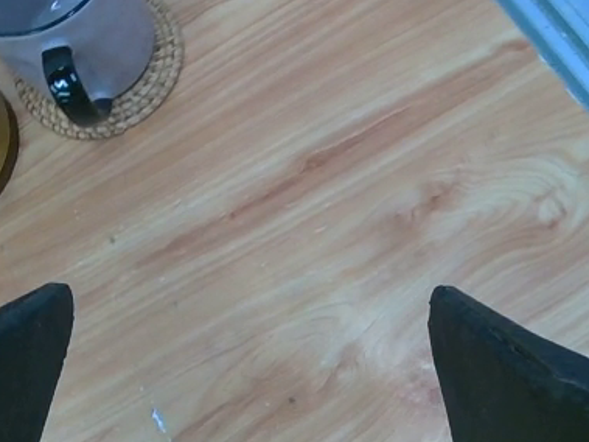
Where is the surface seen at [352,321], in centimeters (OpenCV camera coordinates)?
(3.0, 5.3, 32.3)

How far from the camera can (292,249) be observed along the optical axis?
1.102ft

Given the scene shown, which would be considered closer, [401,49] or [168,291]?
[168,291]

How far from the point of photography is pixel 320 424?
0.31 meters

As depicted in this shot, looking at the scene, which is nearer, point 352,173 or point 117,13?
point 117,13

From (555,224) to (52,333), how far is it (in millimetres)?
277

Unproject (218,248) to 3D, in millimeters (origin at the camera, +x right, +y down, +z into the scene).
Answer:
(-43, 15, 339)

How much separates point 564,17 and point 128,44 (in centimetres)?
27.0

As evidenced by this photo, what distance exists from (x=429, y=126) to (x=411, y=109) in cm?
1.5

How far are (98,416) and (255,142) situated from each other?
17.5 cm

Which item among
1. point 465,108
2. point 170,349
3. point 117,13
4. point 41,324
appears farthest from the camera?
point 465,108

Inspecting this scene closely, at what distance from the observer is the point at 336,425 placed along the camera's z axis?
0.31 m

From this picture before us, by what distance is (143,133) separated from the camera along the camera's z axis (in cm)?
36.0

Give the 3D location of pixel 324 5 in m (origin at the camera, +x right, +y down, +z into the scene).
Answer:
(0.018, -0.133, 0.374)

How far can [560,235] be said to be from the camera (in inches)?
12.91

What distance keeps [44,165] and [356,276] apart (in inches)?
7.76

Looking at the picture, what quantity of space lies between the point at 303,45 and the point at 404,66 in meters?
0.06

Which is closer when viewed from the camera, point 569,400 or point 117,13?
point 569,400

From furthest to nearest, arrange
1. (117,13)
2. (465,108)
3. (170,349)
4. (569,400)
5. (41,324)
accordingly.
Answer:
(465,108) → (170,349) → (117,13) → (41,324) → (569,400)

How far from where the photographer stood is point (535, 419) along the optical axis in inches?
3.64

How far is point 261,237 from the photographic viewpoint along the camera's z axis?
33.9 centimetres

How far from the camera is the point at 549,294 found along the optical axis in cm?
32.0

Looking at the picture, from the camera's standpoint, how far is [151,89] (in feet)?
1.19
